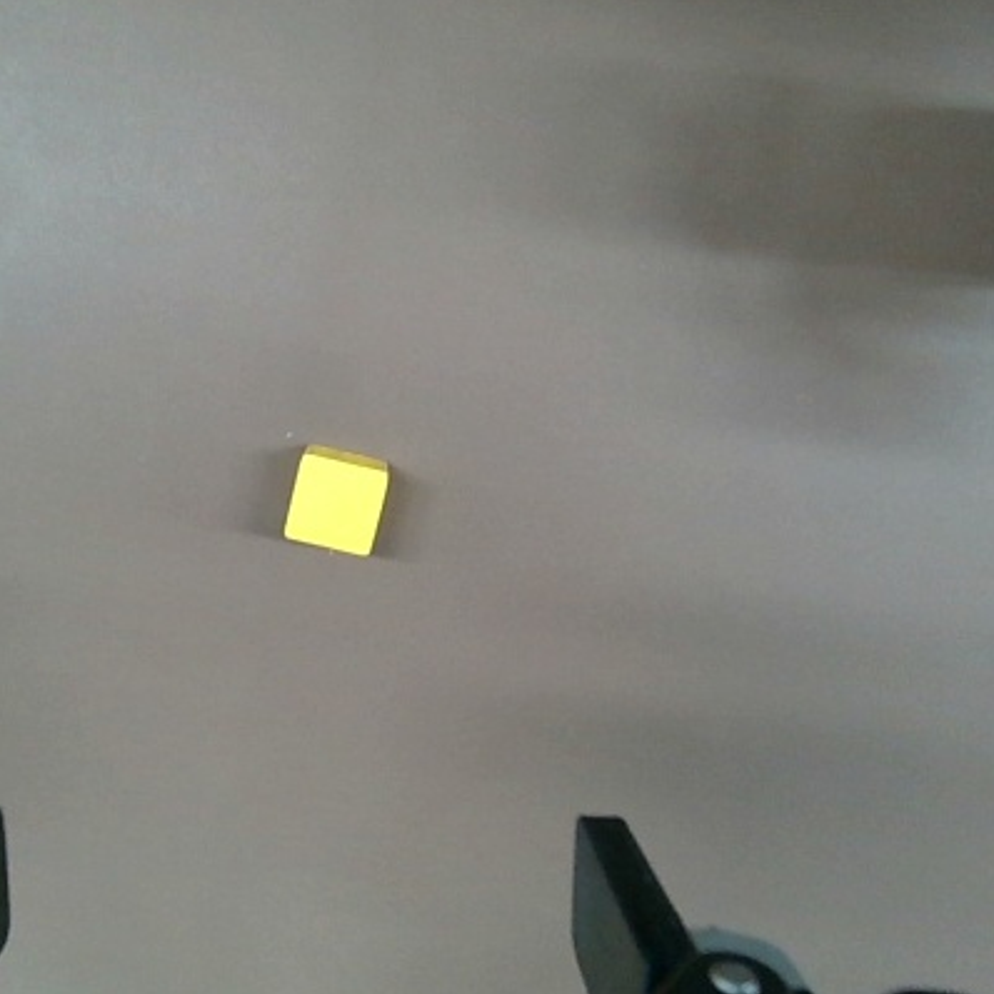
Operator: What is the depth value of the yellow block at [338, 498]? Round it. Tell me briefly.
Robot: The depth of the yellow block at [338, 498] is 54 cm.
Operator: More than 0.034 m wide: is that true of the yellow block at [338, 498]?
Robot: yes
